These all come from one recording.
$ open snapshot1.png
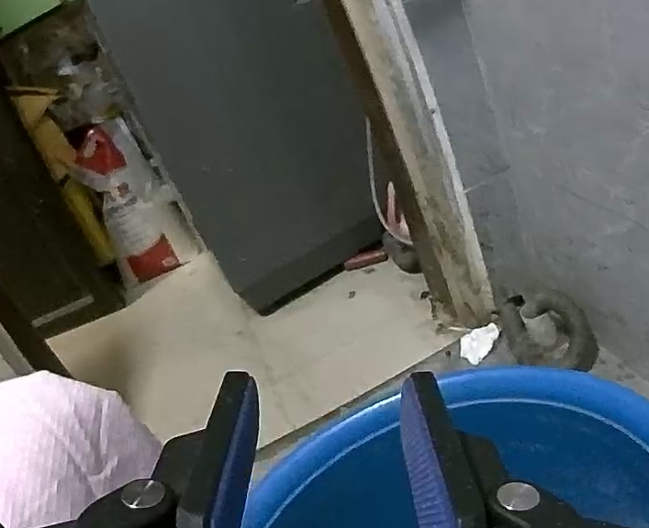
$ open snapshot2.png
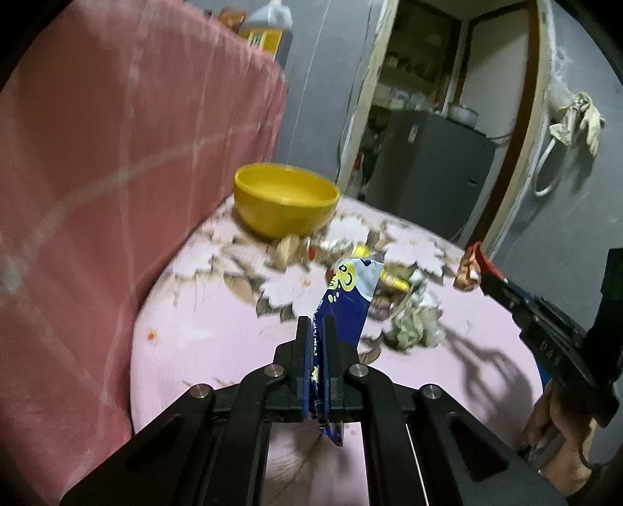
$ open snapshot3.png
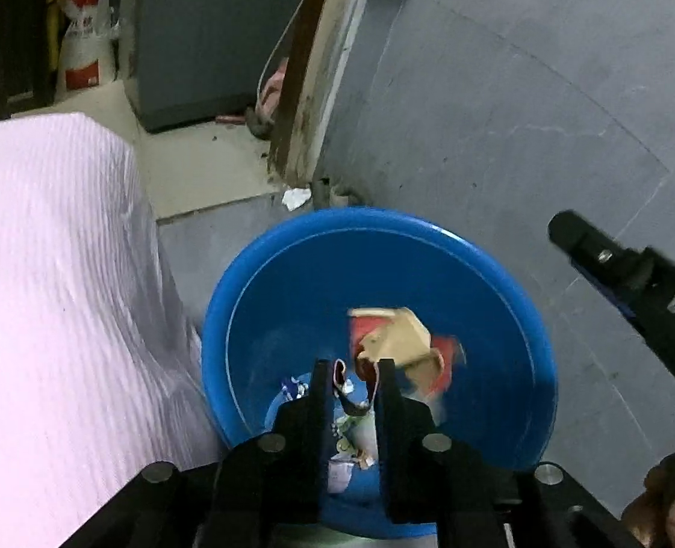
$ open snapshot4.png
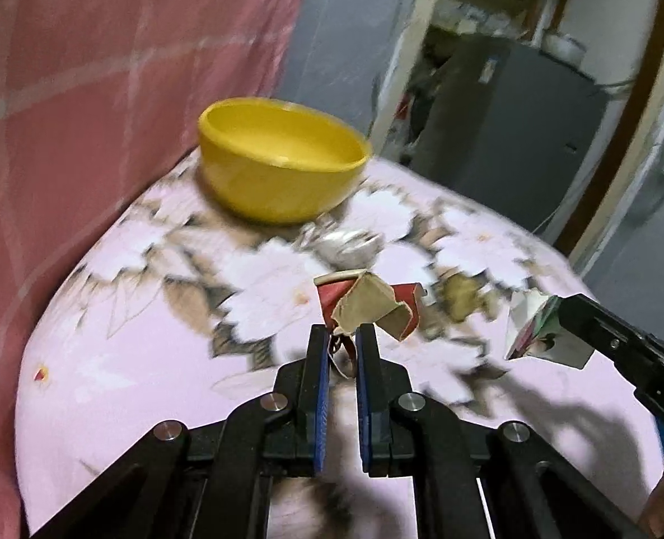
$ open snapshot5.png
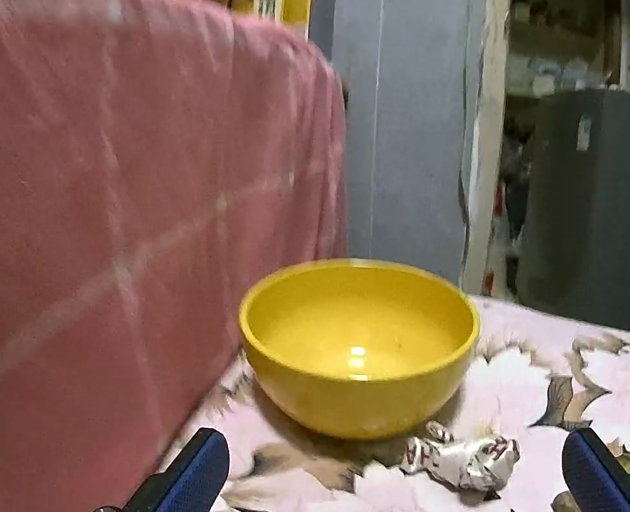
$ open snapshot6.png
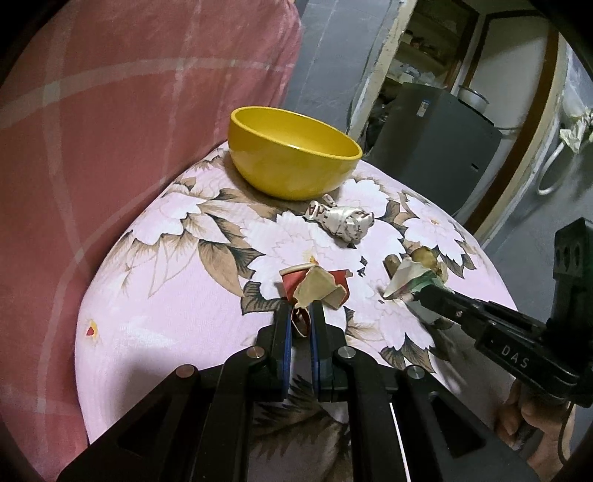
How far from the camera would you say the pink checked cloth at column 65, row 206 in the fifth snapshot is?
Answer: 12.2 centimeters
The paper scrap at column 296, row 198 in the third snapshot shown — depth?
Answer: 91.3 centimeters
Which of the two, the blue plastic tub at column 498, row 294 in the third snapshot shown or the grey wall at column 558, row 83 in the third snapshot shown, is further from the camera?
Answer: The grey wall
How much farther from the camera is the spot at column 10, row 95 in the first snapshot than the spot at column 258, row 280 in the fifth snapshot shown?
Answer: 103.5 centimeters
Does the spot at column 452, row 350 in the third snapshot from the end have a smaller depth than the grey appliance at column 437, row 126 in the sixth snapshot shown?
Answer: Yes
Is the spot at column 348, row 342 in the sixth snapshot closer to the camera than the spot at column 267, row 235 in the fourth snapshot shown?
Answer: Yes
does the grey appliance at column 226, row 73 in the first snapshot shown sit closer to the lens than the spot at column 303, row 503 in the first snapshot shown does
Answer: No
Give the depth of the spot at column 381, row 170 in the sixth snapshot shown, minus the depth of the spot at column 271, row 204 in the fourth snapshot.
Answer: 97.1 centimeters
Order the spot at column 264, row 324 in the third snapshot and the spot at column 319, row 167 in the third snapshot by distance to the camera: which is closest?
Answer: The spot at column 264, row 324 in the third snapshot
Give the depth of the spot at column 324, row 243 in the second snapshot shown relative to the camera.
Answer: 26.8 centimeters
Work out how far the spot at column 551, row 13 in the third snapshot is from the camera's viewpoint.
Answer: 38.1 centimeters
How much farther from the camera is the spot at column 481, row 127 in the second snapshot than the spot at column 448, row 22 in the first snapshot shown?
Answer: 32.8 centimeters
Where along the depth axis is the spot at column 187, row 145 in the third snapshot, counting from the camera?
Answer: 97.4 centimeters
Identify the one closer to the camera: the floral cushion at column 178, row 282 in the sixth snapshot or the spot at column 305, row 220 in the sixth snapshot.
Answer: The floral cushion at column 178, row 282 in the sixth snapshot
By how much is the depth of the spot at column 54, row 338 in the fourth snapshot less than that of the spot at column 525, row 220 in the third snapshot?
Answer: 42.9 centimeters
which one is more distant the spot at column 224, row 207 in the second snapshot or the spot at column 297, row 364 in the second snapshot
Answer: The spot at column 224, row 207 in the second snapshot
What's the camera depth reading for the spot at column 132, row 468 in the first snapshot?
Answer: 33.7 centimeters
